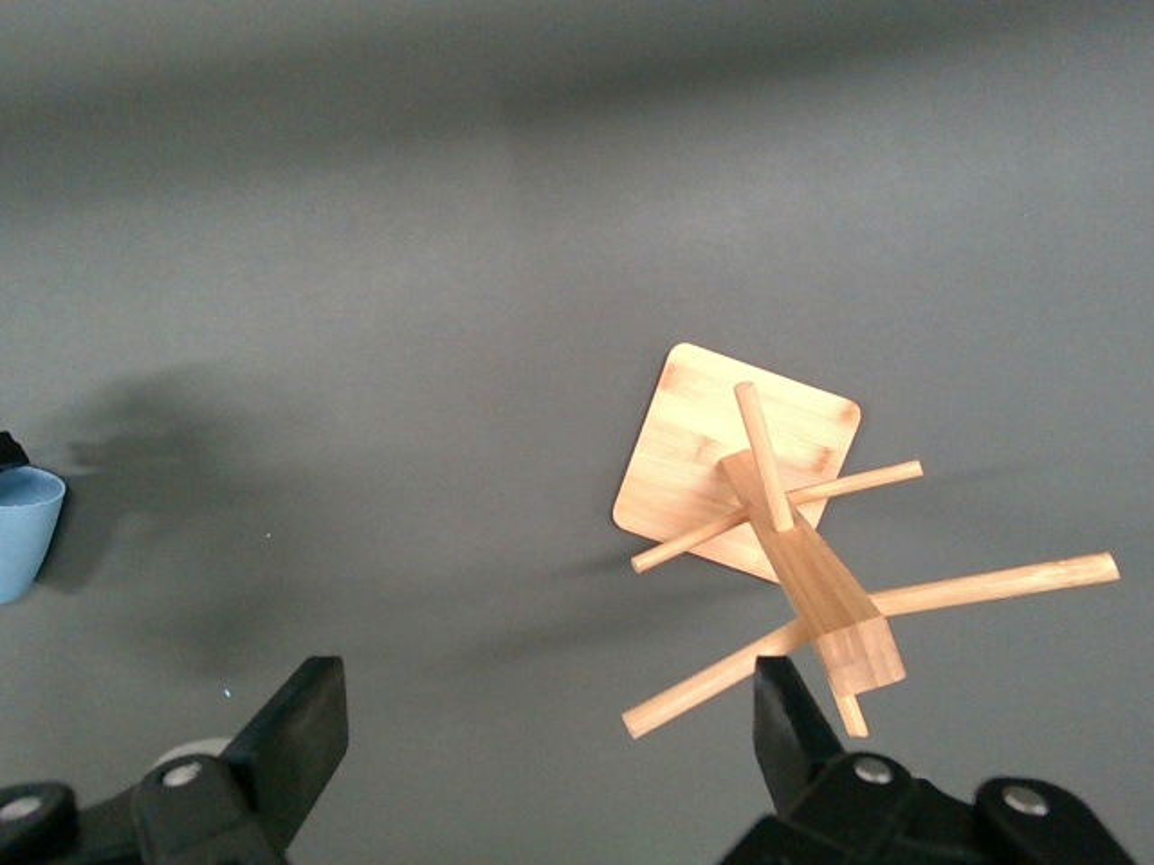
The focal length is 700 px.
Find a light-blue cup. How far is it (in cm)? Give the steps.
Position in the image: (29, 491)
Edges: (33, 467), (33, 579)
Apparent size = 579 - 467 = 112 px
Physical size ~ 10.1 cm
Distance = focal length * physical size / apparent size = 700 * 10.1 / 112 = 63.1 cm
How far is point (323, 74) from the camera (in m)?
0.559
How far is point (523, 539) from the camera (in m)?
0.599
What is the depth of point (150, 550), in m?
0.630
